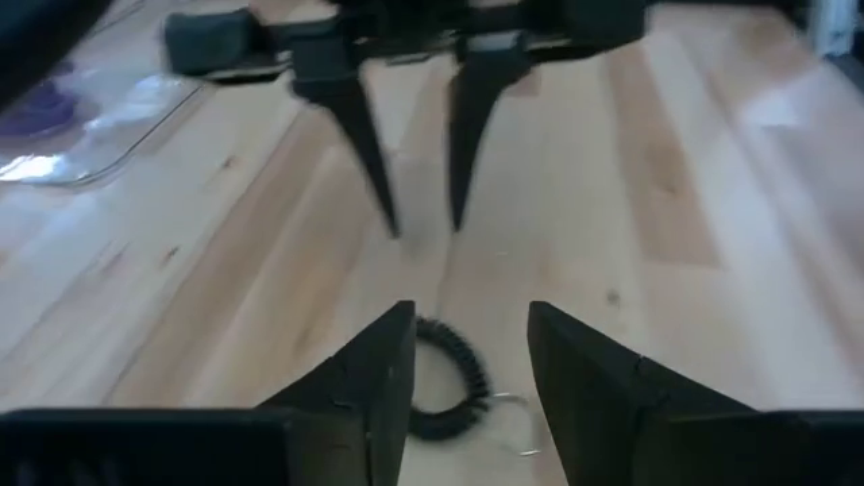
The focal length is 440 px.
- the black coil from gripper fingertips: 7.3 centimeters
